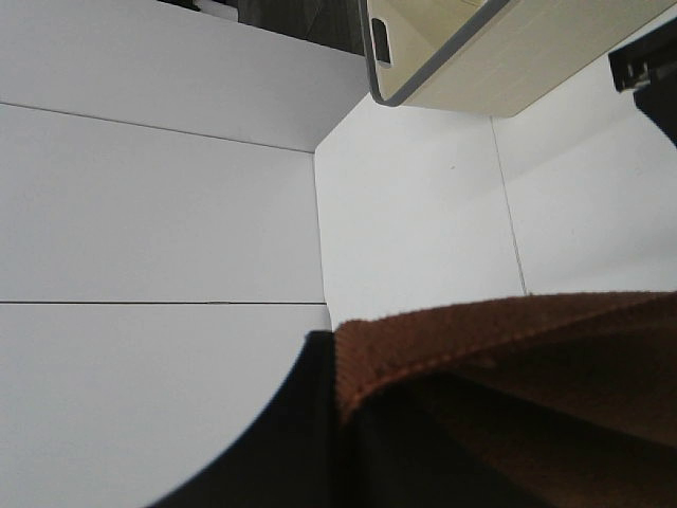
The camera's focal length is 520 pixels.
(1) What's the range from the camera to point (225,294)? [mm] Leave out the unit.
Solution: 1079
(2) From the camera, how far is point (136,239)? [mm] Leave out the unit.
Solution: 1026
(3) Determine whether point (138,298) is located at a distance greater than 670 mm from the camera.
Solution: Yes.
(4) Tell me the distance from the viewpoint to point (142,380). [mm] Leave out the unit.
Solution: 957
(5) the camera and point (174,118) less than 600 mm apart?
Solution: No.
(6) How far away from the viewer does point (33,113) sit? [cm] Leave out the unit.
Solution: 100.7
